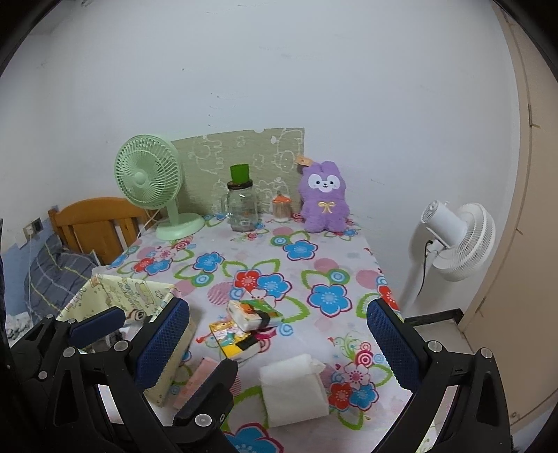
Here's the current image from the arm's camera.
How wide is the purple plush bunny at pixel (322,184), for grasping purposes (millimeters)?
approx. 119 mm
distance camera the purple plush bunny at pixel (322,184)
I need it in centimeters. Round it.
approx. 58 cm
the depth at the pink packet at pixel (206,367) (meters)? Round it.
approx. 0.25 m
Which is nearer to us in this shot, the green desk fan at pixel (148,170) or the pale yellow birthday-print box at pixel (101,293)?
the pale yellow birthday-print box
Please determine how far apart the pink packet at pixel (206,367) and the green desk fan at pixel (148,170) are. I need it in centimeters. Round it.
approx. 47 cm
